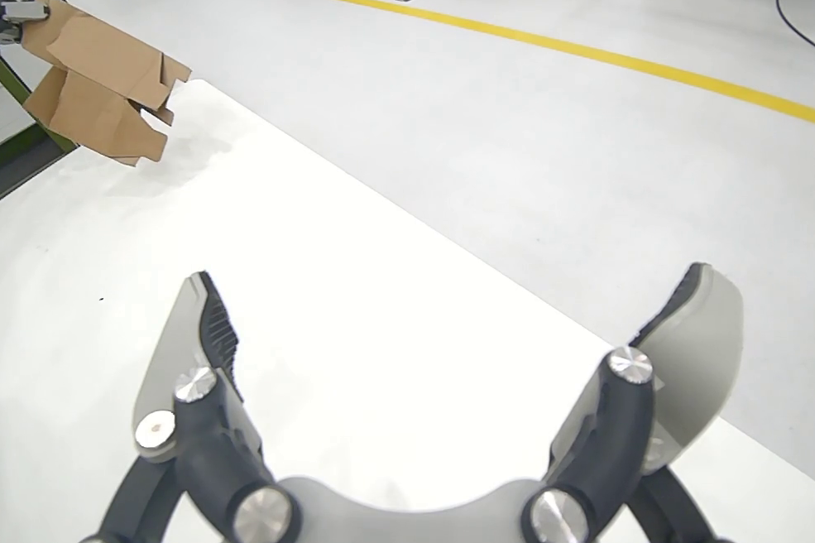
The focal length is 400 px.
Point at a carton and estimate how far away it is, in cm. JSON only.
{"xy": [98, 86], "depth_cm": 47.0}
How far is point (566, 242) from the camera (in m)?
1.129
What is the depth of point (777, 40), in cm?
162.7
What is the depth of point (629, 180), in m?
1.243
